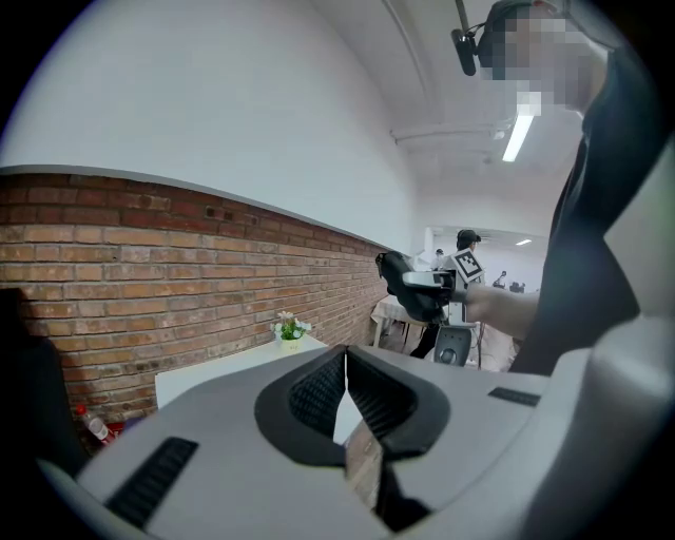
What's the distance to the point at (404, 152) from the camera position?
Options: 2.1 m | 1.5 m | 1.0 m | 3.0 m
2.1 m

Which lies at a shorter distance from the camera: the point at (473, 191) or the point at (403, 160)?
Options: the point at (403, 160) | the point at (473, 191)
the point at (403, 160)

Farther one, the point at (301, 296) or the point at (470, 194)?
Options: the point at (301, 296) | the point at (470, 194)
the point at (470, 194)

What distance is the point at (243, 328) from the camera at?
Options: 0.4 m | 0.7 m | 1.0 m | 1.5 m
0.7 m

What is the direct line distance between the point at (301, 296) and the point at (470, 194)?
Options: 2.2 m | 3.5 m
3.5 m

